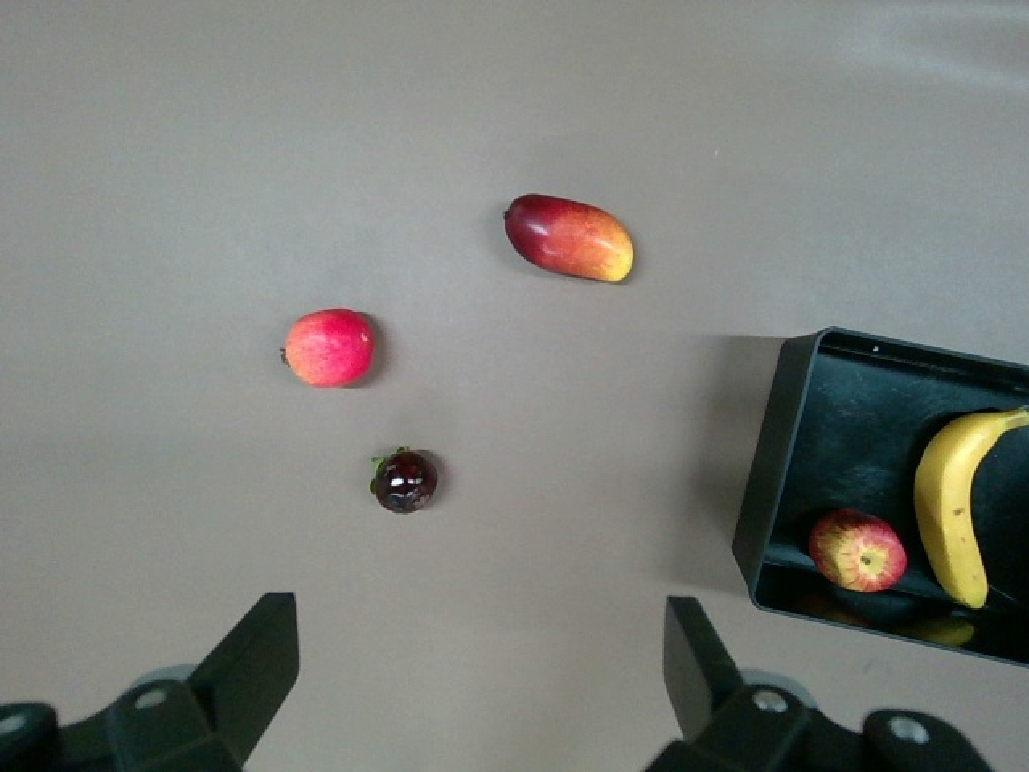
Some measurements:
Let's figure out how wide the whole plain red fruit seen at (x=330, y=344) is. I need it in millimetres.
Roughly 81mm
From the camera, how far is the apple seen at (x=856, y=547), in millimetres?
Roughly 544mm
